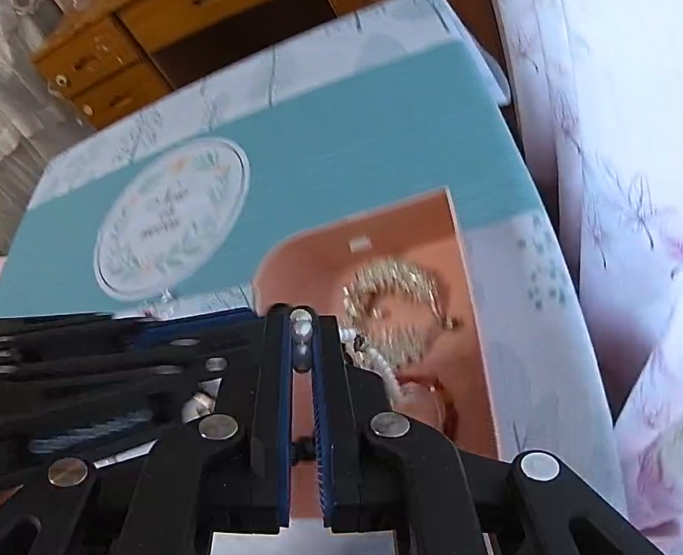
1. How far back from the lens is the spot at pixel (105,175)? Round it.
approx. 61 cm
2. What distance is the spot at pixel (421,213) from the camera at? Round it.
approx. 34 cm
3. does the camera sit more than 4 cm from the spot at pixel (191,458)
yes
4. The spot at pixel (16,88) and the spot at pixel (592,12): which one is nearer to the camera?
the spot at pixel (592,12)
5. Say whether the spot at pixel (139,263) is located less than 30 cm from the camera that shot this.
no
